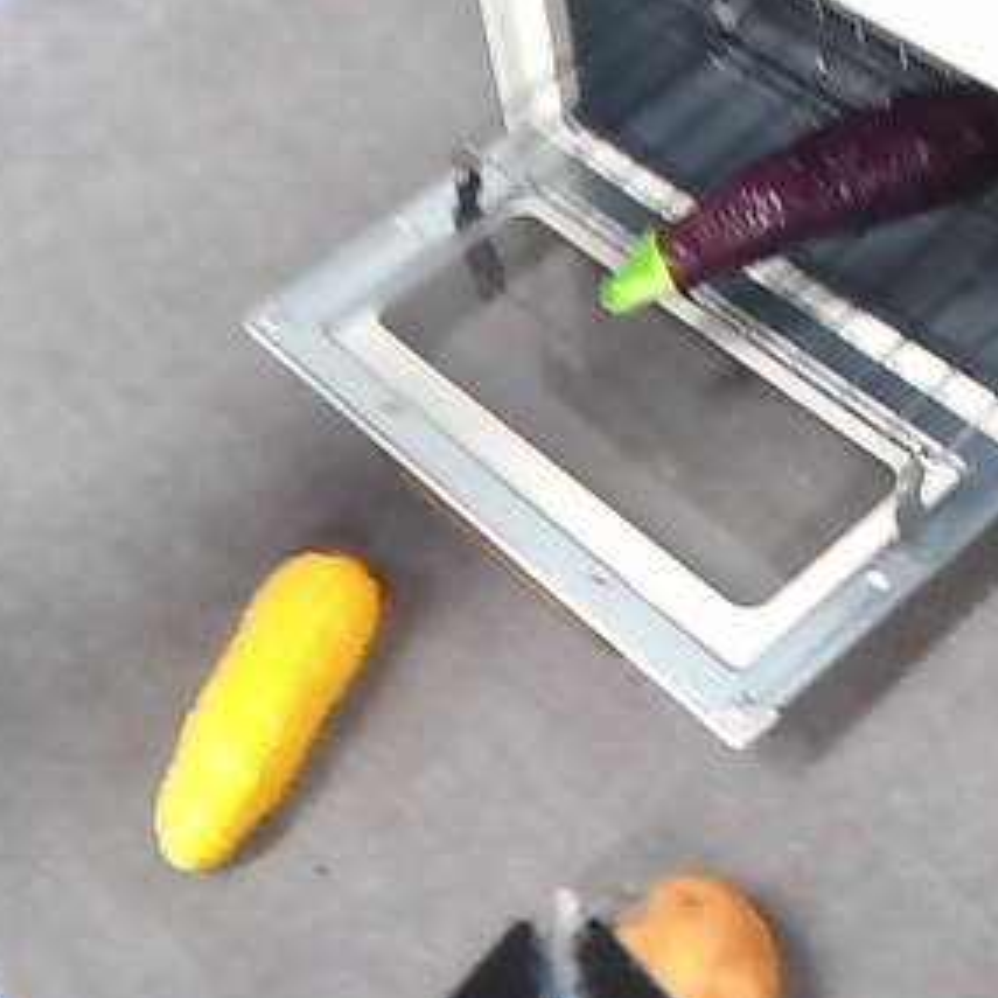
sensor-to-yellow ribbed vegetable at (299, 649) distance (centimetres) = 59.1
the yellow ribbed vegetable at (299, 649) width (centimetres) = 4.5
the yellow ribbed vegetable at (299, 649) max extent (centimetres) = 13.3
